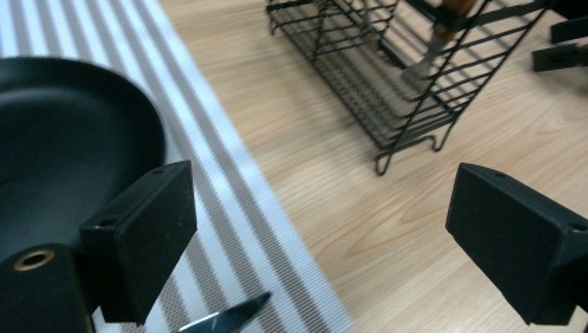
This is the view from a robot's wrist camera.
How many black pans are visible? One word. One
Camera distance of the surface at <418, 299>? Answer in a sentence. The range from the camera to the surface at <418, 299> is 8 in.
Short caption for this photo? Pan and wire rack on a table
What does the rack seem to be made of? It seems to be made of black metal wire.
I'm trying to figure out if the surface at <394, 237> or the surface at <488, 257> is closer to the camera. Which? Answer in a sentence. Comparing how far the surface at <394, 237> and the surface at <488, 257> are from the camera, the nearer is the surface at <488, 257>.
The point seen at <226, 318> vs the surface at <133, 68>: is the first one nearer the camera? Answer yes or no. yes
